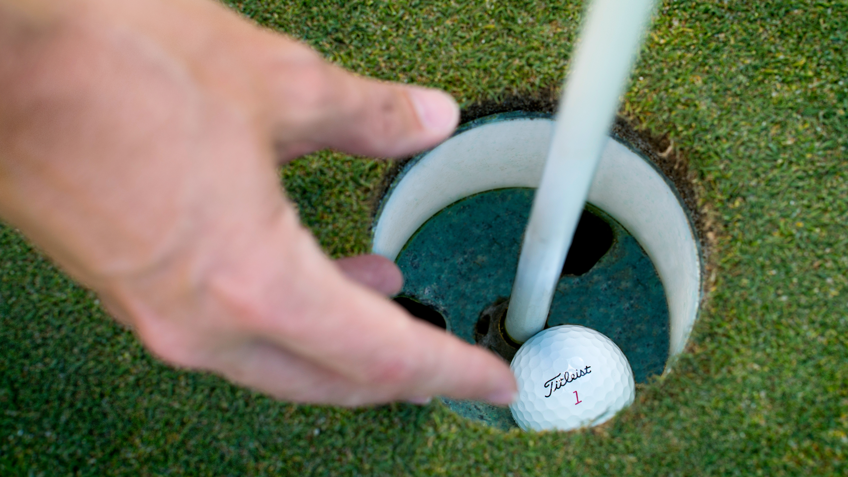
far object the golf hole vs the surface at (618, 389) ... The golf hole.
depth at the white golf ball near (570, 379) ... 22.5 centimeters.
the surface at (292, 7) → the golf hole near (484, 242) length ... 11.4 centimeters.
